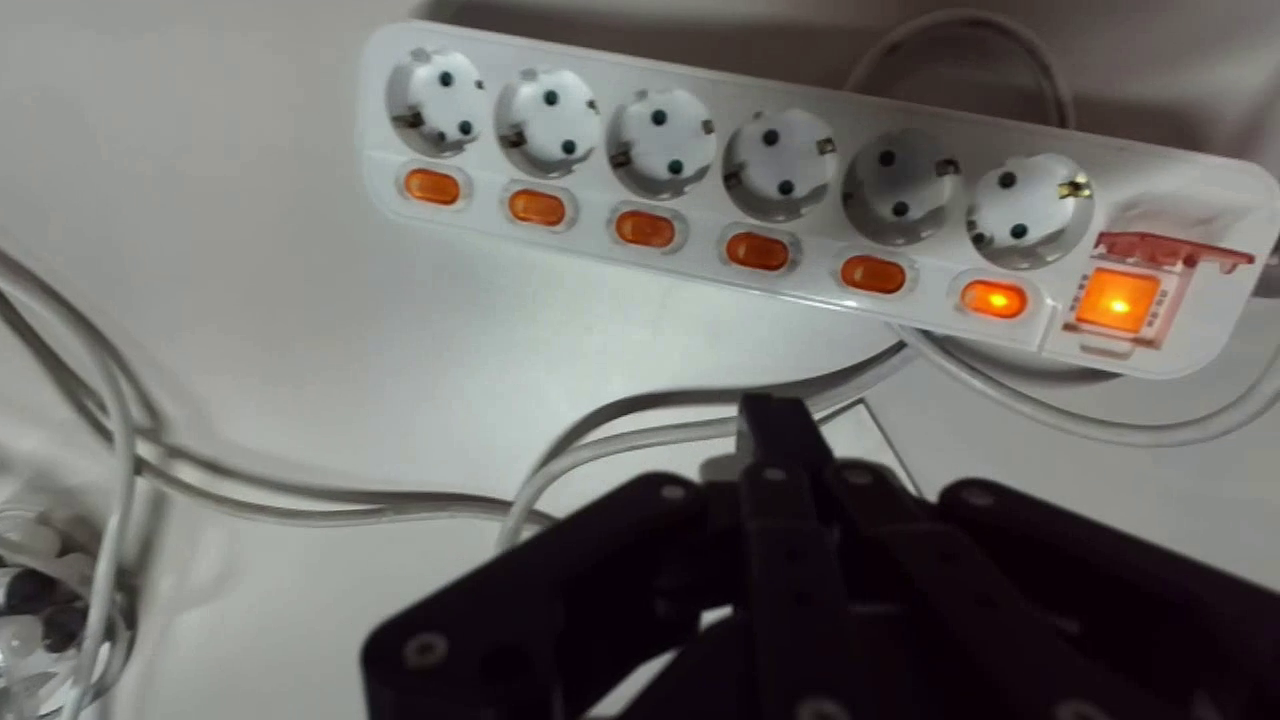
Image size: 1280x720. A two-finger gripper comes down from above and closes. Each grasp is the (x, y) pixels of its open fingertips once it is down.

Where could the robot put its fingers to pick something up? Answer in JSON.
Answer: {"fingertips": [[532, 438], [579, 483]]}

